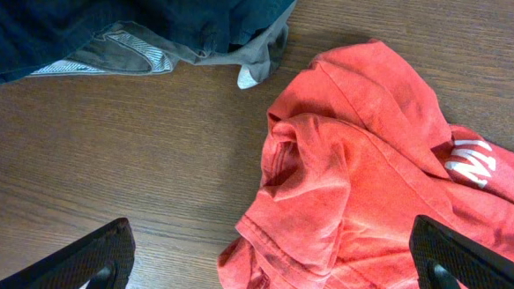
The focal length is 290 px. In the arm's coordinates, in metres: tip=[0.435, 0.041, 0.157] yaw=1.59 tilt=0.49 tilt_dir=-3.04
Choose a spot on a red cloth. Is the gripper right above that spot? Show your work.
Red cloth: at (370, 165)
Spot straight below the gripper: (280, 181)
Offset right in the image ≈ 0.069 m
Offset up in the image ≈ 0.013 m
Image right, in the arm's axes = (cos(yaw), sin(yaw)) = (cos(1.59), sin(1.59)) = (-0.019, 1.000)
Image up, in the arm's axes = (-sin(yaw), cos(yaw)) = (-1.000, -0.019)
Move = offset right · image right + offset up · image up = 0.069 · (-0.019, 1.000) + 0.013 · (-1.000, -0.019) = (-0.014, 0.069) m
Goal = tip + move = (0.435, 0.041) + (-0.014, 0.069) = (0.421, 0.110) m
Length of the move = √((-0.014)² + 0.069²) = 0.070 m
Lined up (within 0.02 m)? 0.070 ≥ 0.02, so no
